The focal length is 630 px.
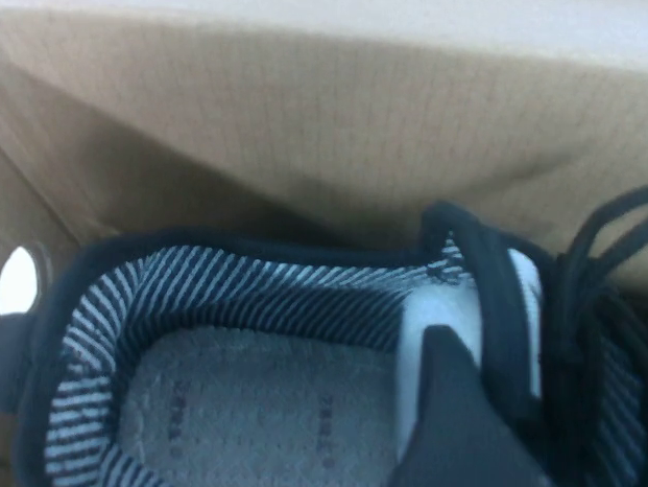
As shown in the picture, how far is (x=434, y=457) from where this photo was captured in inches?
2.90

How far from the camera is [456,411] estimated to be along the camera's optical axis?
0.08 m

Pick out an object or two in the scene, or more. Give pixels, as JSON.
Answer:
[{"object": "shoe", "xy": [252, 391]}]

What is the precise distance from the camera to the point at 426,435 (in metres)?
0.08

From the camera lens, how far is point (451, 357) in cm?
10.0

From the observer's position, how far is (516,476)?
0.07 meters

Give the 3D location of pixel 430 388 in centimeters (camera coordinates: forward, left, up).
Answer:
(9.1, -1.5, -2.1)

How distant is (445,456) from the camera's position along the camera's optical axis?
74 millimetres

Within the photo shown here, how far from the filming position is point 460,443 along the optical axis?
0.252 ft

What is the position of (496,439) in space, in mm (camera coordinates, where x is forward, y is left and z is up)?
(78, -21, -24)

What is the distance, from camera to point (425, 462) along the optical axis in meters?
0.07
